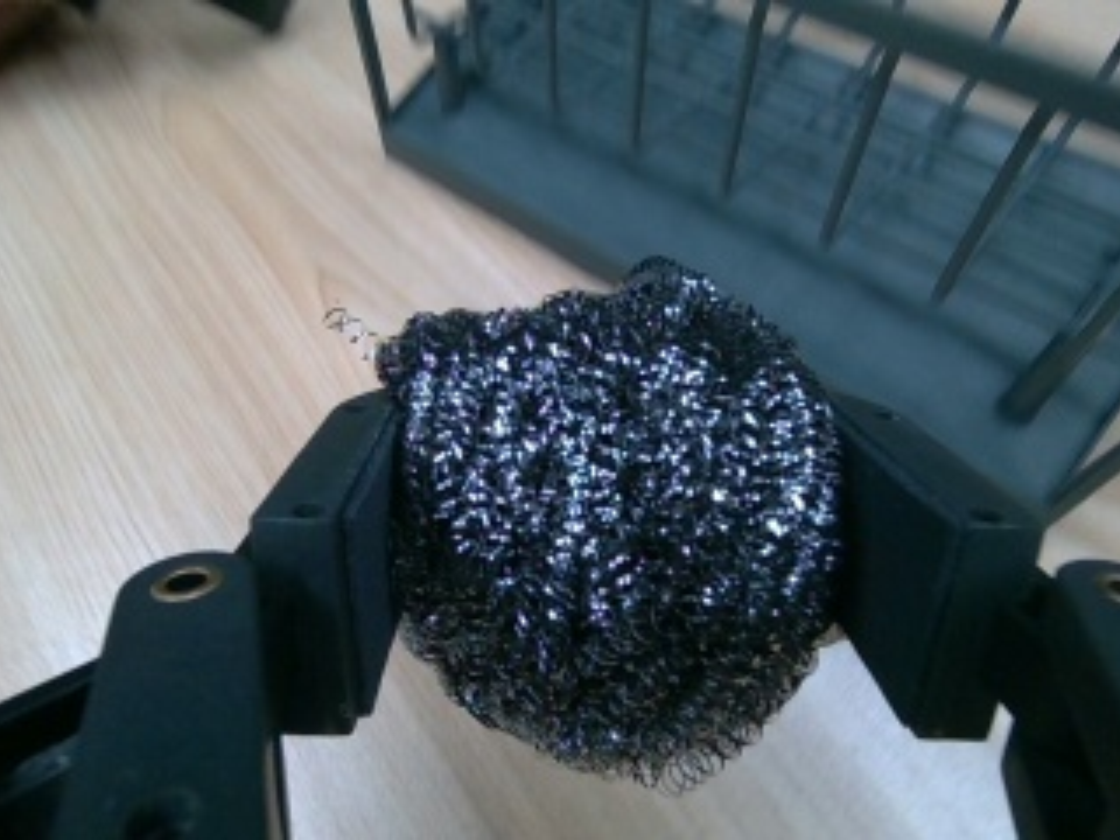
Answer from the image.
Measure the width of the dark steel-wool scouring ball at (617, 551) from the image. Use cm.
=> It measures about 5 cm.
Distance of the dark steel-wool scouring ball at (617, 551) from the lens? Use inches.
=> The dark steel-wool scouring ball at (617, 551) sits about 3 in away.
